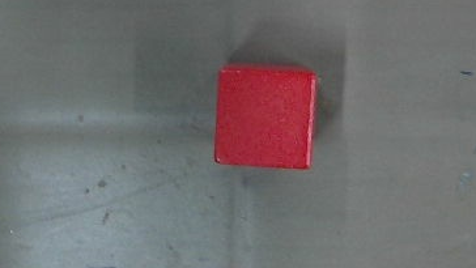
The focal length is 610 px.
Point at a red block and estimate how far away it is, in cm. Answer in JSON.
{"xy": [267, 102], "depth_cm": 28.8}
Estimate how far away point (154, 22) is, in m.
0.335
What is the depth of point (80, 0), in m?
0.336
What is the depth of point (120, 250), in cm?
34.4
